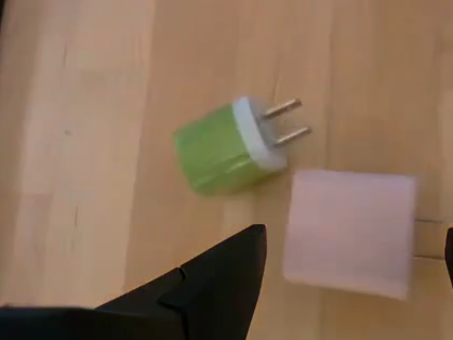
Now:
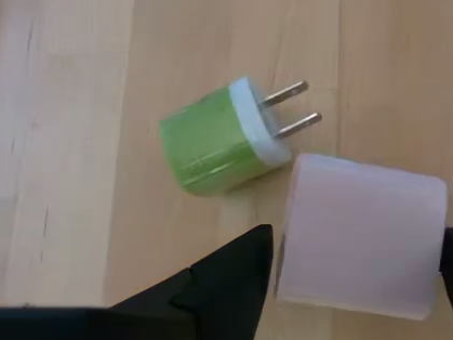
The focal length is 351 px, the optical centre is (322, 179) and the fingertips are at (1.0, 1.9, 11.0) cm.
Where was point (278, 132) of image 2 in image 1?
[275, 143]
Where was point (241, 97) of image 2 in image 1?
[242, 114]
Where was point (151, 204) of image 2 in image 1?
[167, 202]
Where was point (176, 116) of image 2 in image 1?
[188, 129]
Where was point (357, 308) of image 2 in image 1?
[345, 286]
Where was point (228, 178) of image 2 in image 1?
[232, 181]
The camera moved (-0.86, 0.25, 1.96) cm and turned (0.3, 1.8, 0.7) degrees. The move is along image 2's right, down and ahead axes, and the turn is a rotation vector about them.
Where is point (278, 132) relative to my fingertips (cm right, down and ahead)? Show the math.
In image 1: (275, 143)
Lens distortion: small
With the camera's turn undone = (275, 143) rotated by (-0.3, -1.8, -0.7) degrees = (263, 145)
Parallax in x = 263 - 278 = -15 px
Pixels from centre = 263 - 322 = -59 px
Depth = (focal length · move right - pixels from centre · move ahead) / parallax = (351 · (-0.86) - (-59) · 1.96) / (-15) = (-301.86 - (-115.64)) / (-15) = -186.22 / (-15) = 12.4 cm
Right of the camera = (x - centre x) · depth / focal length = (278 - 322) · 12.4 / 351 = -1.6 cm
Down from the camera = (y - centre y) · depth / focal length = (132 - 179) · 12.4 / 351 = -1.7 cm
From the fingertips = (right, down, depth) - fingertips = (-1.6, -1.7, 12.4) - (1.0, 1.9, 11.0) = (-2.6, -3.6, 1.4) cm
Would closing now pinch that exact spot? no
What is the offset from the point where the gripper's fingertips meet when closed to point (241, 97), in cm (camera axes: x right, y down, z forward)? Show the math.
In image 1: (242, 114)
Lens distortion: small
With the camera's turn undone = (242, 114) rotated by (-0.3, -1.8, -0.7) degrees = (230, 116)
Parallax in y = 116 - 97 = 19 px
Pixels from centre = 116 - 179 = -63 px
Depth = (focal length · move down - pixels from centre · move ahead) / parallax = (351 · 0.25 - (-63) · 1.96) / 19 = (87.75 - (-123.48)) / 19 = 211.23 / 19 = 11.1 cm
Right of the camera = (x - centre x) · depth / focal length = (241 - 322) · 11.1 / 351 = -2.6 cm
Down from the camera = (y - centre y) · depth / focal length = (97 - 179) · 11.1 / 351 = -2.6 cm
From the fingertips = (right, down, depth) - fingertips = (-2.6, -2.6, 11.1) - (1.0, 1.9, 11.0) = (-3.6, -4.5, 0.1) cm
Would closing now pinch that exact spot? no
